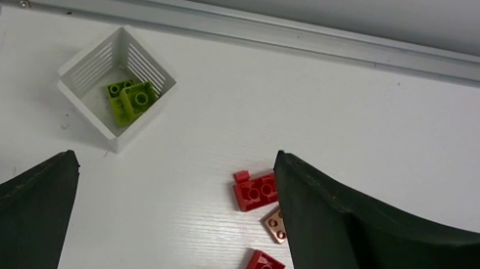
Are the gripper fingertips closer than 40 cm to the white basket at x=117, y=56? Answer: Yes.
